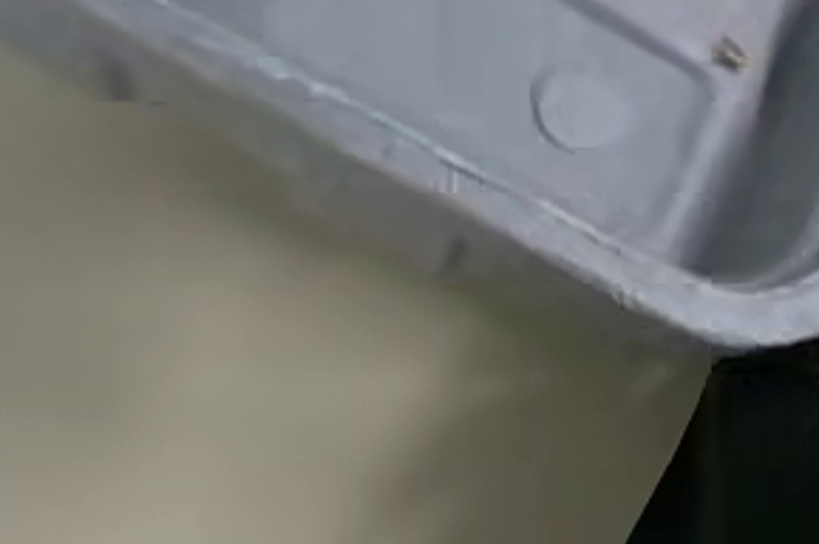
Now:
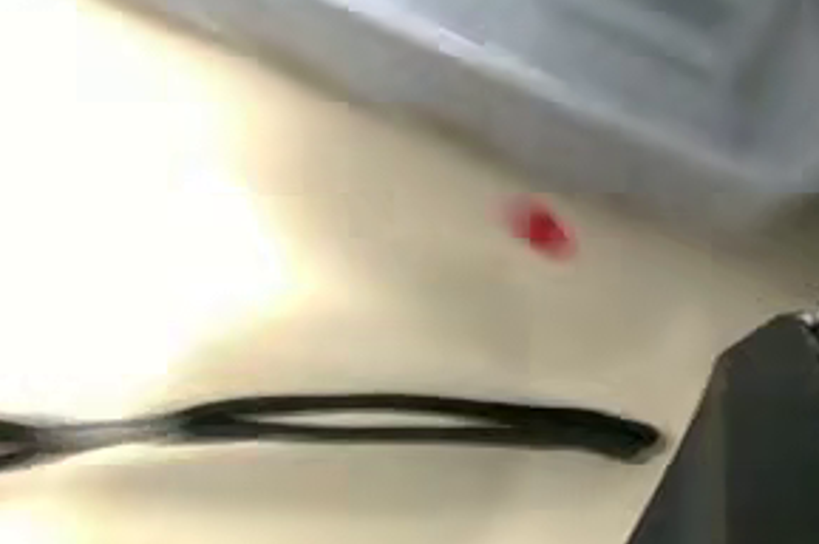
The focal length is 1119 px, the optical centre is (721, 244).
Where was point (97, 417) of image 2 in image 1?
out of view
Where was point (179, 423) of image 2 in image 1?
out of view
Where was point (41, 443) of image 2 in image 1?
out of view
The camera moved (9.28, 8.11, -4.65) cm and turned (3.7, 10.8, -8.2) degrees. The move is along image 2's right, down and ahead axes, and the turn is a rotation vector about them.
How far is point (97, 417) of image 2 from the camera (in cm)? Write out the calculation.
In image 1: out of view, so can't triangulate
Depth by eye ~ 10.6 cm
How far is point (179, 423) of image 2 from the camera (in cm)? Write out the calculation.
In image 1: out of view, so can't triangulate
Depth by eye ~ 10.9 cm
